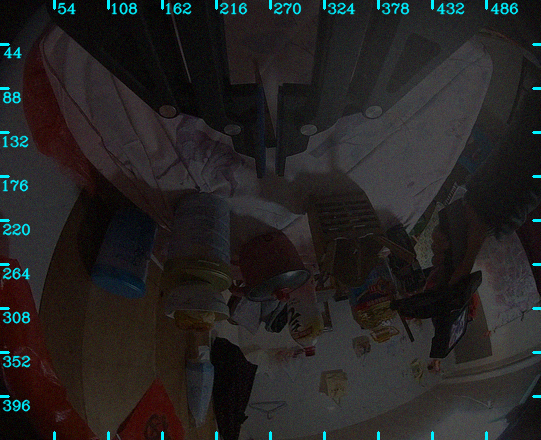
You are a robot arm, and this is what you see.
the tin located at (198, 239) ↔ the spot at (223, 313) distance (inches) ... 5
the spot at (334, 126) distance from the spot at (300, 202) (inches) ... 8
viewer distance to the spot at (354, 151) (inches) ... 14
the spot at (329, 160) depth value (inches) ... 15
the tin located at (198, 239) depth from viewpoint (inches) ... 14
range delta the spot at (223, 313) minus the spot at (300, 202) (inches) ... -5
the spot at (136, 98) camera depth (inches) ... 9
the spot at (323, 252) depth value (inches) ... 15
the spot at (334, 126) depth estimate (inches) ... 12
